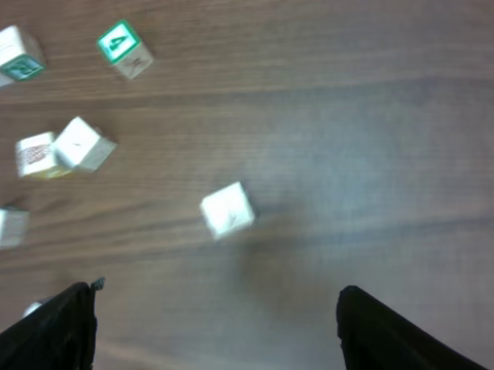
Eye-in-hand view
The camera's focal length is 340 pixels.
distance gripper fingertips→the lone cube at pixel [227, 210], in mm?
143 mm

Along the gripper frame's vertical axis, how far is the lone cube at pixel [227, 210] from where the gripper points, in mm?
44 mm down

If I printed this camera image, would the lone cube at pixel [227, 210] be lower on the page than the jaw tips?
no

